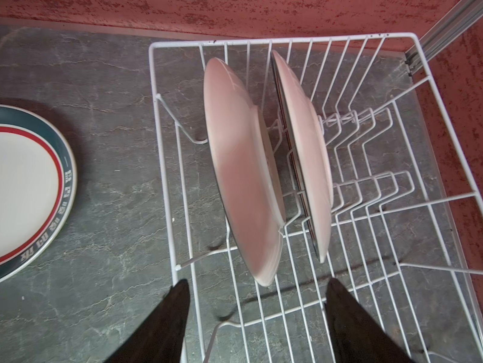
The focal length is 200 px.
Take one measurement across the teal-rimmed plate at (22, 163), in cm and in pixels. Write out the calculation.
Physical span ≈ 17.7 cm
Opposite edges: (22, 109), (22, 268)
Span in pixels = 268 − 109 = 159 px
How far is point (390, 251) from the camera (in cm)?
31.2
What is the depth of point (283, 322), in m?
0.26
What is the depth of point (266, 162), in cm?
14.9
